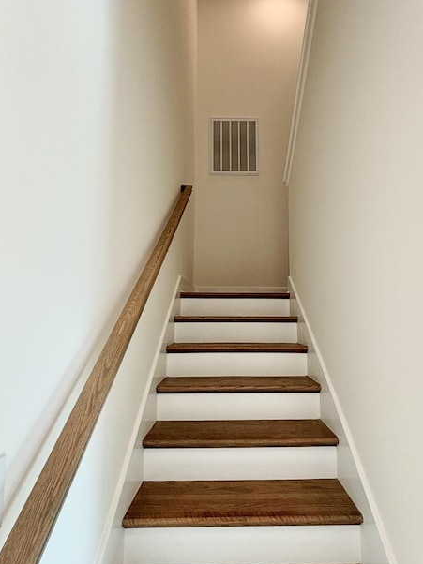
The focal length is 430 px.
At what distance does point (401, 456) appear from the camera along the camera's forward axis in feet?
3.73

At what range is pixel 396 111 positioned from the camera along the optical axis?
1.18m

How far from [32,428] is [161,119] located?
1.84m

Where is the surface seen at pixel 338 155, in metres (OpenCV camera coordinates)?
(0.54, -0.54, 1.81)

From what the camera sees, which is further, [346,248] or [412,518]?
[346,248]

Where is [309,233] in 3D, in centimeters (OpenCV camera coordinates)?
(57, -28, 246)

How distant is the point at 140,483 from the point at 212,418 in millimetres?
448

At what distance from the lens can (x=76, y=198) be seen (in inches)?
42.8

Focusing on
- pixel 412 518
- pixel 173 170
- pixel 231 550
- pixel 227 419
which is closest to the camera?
pixel 412 518

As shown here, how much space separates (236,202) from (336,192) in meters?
2.32

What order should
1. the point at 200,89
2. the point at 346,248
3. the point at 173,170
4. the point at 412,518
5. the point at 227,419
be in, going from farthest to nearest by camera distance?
the point at 200,89
the point at 173,170
the point at 227,419
the point at 346,248
the point at 412,518

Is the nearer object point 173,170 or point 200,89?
point 173,170

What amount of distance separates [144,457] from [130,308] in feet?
2.44

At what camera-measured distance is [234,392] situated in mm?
1996

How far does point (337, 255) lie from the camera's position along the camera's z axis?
1825 millimetres

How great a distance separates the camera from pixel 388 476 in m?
1.22

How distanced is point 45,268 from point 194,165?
330 centimetres

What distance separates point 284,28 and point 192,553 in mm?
4567

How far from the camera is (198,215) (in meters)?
4.09

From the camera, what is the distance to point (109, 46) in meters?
1.33

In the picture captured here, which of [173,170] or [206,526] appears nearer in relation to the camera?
[206,526]

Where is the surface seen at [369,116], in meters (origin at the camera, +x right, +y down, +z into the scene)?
(0.53, -0.56, 1.41)

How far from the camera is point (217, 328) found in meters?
2.59
